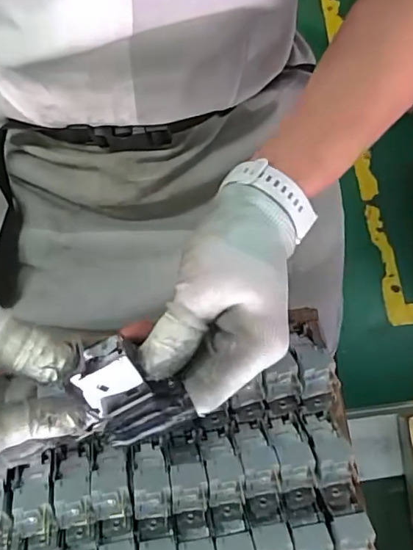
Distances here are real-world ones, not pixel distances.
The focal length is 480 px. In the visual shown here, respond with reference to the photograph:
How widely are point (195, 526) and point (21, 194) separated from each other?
0.300m

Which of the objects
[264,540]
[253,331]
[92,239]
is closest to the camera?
[253,331]

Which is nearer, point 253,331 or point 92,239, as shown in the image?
point 253,331

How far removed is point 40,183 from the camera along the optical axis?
41.8 centimetres

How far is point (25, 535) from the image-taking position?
0.949 ft

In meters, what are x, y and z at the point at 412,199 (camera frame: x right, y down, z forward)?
(0.481, -0.176, 1.164)

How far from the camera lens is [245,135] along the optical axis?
0.420 m

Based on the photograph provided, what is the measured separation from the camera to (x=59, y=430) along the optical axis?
0.223m

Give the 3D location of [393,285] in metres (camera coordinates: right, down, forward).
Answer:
(0.437, 0.027, 1.159)

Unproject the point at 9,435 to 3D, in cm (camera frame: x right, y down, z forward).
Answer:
(-9.0, 7.3, 21.1)

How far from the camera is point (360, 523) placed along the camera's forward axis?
0.298 metres

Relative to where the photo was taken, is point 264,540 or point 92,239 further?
point 92,239

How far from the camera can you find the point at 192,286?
0.245 m

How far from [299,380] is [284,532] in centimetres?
9.3

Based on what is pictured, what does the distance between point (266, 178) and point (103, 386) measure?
0.476 feet

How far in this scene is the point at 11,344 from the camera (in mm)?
221

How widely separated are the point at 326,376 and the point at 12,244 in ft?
0.933

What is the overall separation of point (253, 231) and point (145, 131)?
153 mm

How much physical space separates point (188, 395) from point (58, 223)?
0.247 meters

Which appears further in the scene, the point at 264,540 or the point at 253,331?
the point at 264,540

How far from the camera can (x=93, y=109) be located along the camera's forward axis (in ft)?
1.107

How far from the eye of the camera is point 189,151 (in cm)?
40.5

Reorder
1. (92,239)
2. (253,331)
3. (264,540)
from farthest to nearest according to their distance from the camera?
(92,239)
(264,540)
(253,331)
